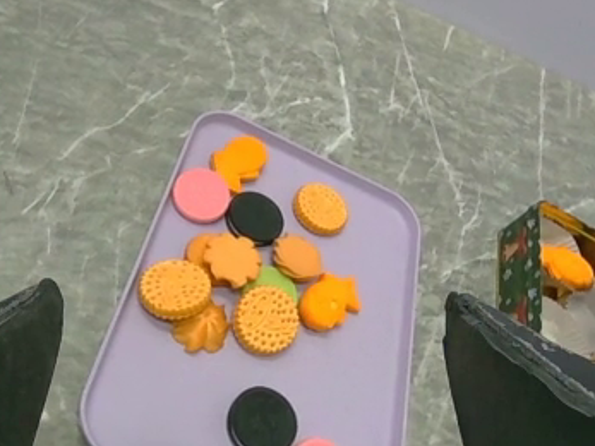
Picture-wise, does getting the orange cookie at pixel x=266, y=314 to the lilac rectangular plastic tray at pixel x=155, y=400 require moving it down or up?
Down.
With a reach of 100mm from the fingertips, would the gripper be unable to touch the black cookie at pixel x=263, y=424 without moving the arm? True or false?
True.
Looking at the image, are the gripper's fingertips to the left or to the right of the lilac rectangular plastic tray at pixel x=155, y=400?
Right.
Horizontal direction for moving the orange cookie at pixel x=266, y=314 to the lilac rectangular plastic tray at pixel x=155, y=400? (left/right)
Left.
